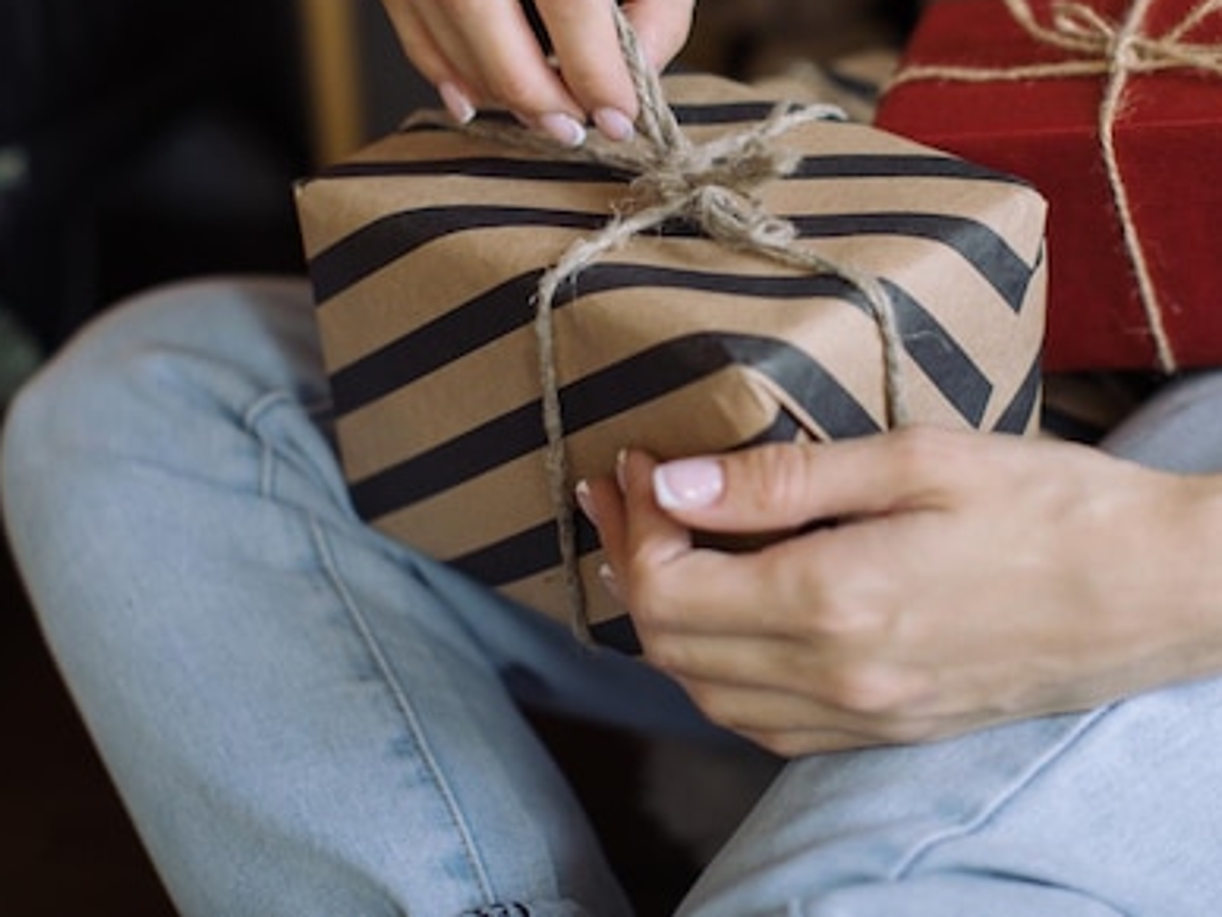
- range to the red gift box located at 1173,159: 85cm.
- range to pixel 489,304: 83cm.
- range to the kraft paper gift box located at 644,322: 78cm.
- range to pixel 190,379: 98cm.
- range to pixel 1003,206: 82cm.
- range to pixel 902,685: 79cm.
